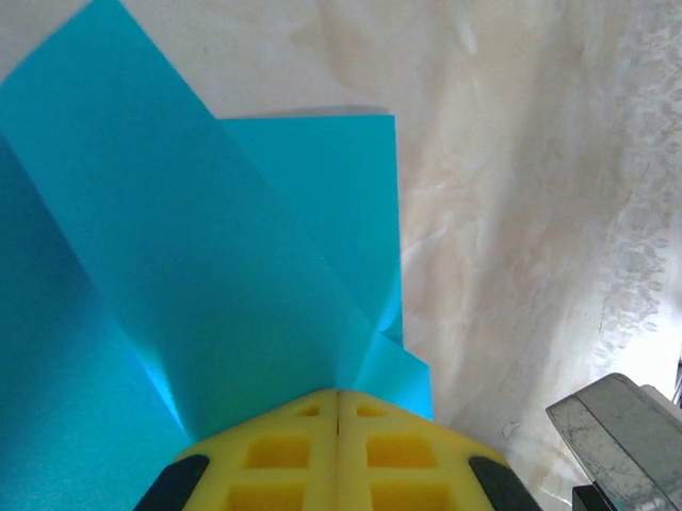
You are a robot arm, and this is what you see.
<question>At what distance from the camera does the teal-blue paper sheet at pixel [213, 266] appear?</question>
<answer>roughly 6.9 centimetres</answer>
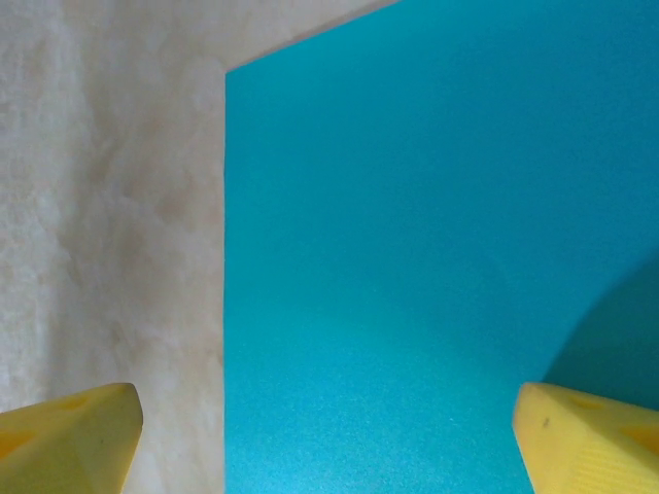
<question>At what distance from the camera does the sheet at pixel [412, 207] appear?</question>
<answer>roughly 11.3 centimetres</answer>
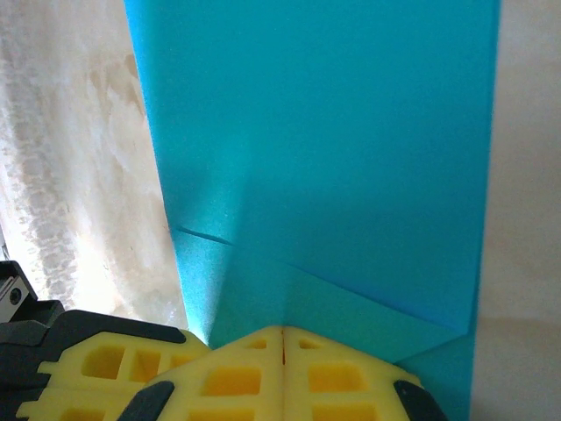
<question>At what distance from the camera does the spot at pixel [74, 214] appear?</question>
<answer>roughly 21.5 centimetres</answer>
